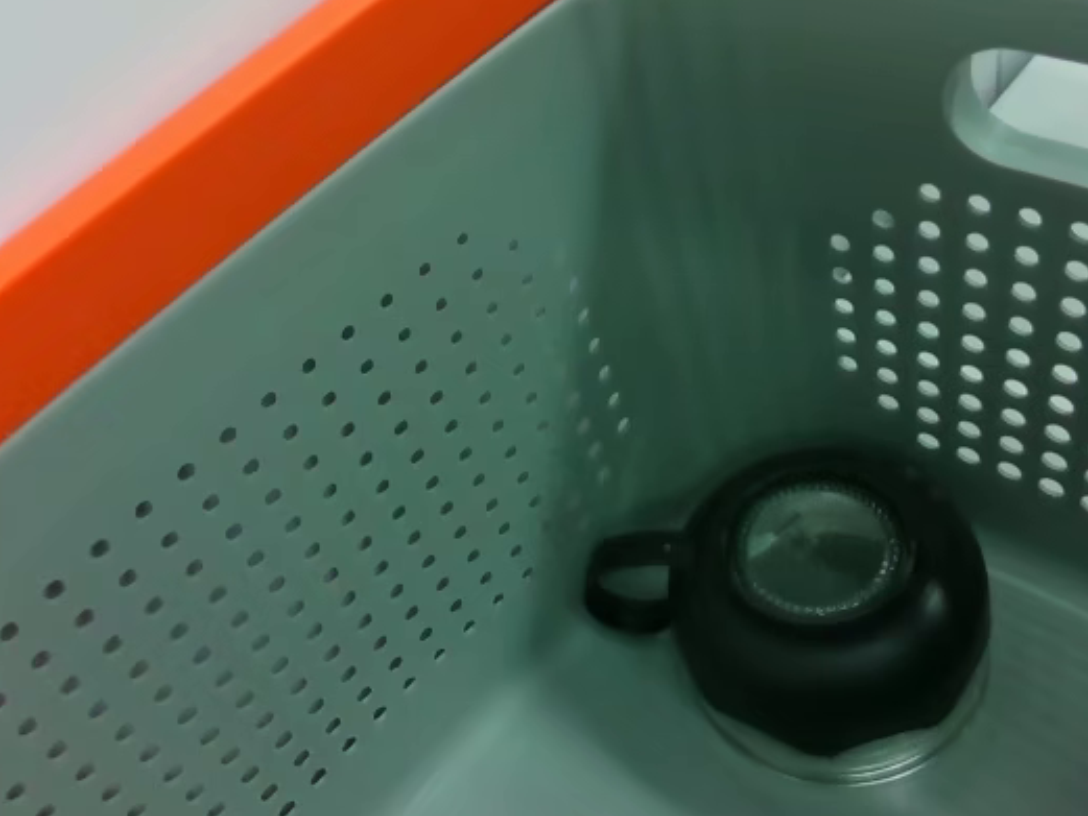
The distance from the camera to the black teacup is 0.29 metres.
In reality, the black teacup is 0.08 metres wide.
